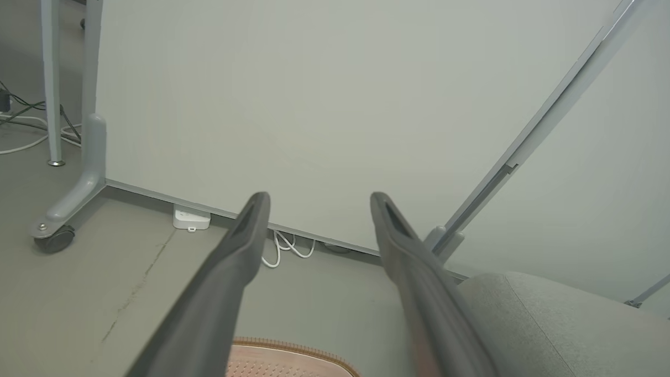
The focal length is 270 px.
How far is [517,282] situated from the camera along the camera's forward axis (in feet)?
1.83

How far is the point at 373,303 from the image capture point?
31.68 inches

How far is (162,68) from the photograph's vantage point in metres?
0.53

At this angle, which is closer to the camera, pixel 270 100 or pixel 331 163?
pixel 270 100

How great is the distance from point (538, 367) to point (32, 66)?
1869 millimetres

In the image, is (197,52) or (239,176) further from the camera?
(239,176)

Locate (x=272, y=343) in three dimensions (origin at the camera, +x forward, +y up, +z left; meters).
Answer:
(0.434, -0.250, 0.101)

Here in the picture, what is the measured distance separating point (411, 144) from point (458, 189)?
0.22 metres

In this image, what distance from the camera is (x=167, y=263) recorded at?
2.074 feet

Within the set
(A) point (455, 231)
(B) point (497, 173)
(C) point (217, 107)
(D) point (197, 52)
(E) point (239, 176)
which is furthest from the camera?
(A) point (455, 231)

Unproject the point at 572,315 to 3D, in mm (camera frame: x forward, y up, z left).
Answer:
(492, -236, -439)

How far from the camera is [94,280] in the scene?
1.751 feet

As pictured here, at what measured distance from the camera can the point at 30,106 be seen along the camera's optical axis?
2.590 feet

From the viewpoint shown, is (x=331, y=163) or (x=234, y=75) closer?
(x=234, y=75)

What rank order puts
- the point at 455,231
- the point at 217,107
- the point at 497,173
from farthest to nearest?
1. the point at 455,231
2. the point at 497,173
3. the point at 217,107

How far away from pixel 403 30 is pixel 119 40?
566 mm

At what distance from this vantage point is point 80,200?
22.88 inches

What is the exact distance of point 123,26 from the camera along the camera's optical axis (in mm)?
484

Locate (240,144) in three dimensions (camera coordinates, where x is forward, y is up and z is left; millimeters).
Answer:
(639, 107, 226)

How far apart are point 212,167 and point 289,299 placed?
1.282ft

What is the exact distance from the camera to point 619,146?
2.447 ft

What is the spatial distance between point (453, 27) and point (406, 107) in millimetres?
183

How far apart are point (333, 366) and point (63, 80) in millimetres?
1469
